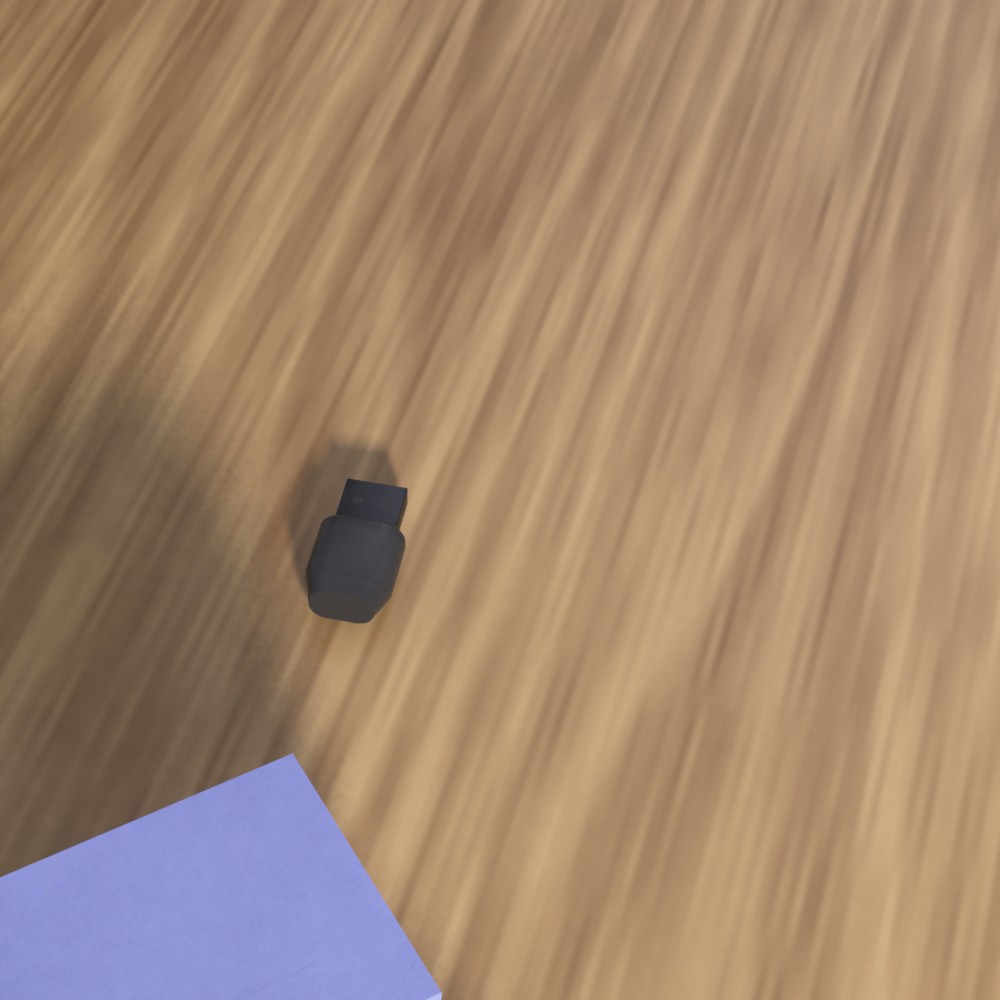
the spot at (91, 971) to the plug at (358, 553) straight line: 14 cm
farther from lens, the spot at (626, 679) or the spot at (91, 971): the spot at (626, 679)
more distant: the plug at (358, 553) or the spot at (327, 919): the plug at (358, 553)
